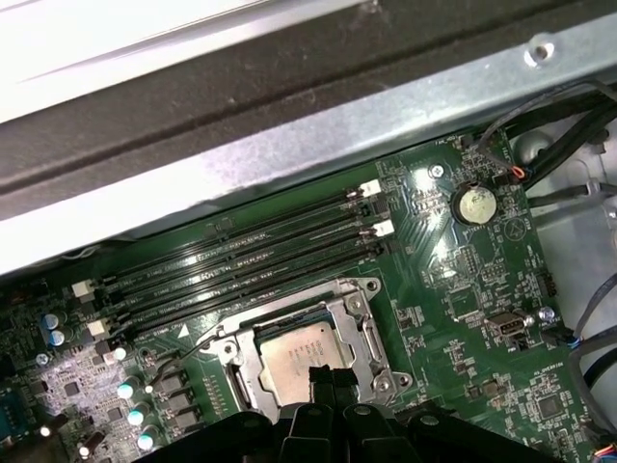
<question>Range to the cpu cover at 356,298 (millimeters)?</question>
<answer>Approximately 200 mm.</answer>
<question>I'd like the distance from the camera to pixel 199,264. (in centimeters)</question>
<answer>19.9 cm from the camera.</answer>
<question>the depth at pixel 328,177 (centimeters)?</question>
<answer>Estimated at 20.0 cm.</answer>
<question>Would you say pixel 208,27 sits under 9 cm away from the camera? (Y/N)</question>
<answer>N</answer>
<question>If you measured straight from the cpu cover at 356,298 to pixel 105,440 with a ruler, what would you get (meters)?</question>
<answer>0.155 m</answer>
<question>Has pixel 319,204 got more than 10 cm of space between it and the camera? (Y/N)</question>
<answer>Y</answer>
